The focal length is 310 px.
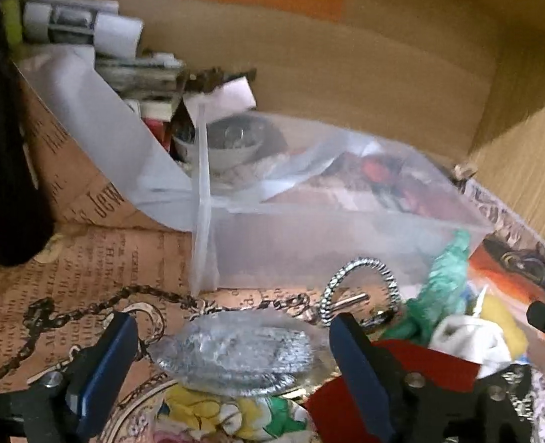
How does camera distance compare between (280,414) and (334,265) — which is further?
(334,265)

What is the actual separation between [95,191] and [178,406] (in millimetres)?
158

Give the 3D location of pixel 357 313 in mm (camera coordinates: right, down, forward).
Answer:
(64, 66, 213)

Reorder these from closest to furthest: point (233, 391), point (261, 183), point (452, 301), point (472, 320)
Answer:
point (233, 391)
point (472, 320)
point (452, 301)
point (261, 183)

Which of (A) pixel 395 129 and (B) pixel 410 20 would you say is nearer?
(B) pixel 410 20

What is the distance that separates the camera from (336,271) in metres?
0.215

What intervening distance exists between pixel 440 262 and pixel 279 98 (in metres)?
0.294

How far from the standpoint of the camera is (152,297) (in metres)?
0.188

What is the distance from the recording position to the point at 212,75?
0.298m

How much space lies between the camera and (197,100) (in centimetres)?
29.8

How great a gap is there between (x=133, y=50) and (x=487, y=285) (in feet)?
1.382

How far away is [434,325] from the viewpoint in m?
0.158

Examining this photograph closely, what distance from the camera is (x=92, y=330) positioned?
15.4 centimetres

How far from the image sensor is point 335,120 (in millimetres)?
424

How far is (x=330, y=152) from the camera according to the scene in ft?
1.151

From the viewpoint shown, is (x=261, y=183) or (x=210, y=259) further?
(x=261, y=183)

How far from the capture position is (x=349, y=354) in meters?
0.091

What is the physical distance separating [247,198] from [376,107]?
265 mm

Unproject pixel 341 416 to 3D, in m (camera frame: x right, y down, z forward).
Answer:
(0.035, 0.090, 0.120)

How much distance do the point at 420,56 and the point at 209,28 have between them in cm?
30.6

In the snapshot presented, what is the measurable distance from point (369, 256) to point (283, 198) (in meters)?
0.131

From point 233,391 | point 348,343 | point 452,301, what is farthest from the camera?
point 452,301

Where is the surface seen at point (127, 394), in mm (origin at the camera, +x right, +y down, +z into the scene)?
(-74, 91, 130)
